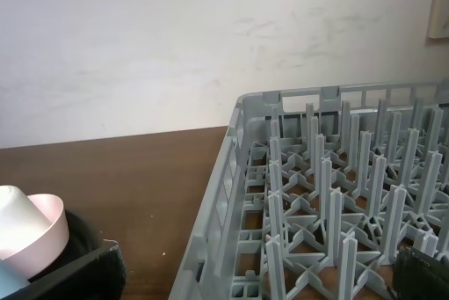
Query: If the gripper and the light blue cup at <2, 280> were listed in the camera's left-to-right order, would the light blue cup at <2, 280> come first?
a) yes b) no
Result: a) yes
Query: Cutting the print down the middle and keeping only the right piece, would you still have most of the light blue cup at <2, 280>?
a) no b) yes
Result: a) no
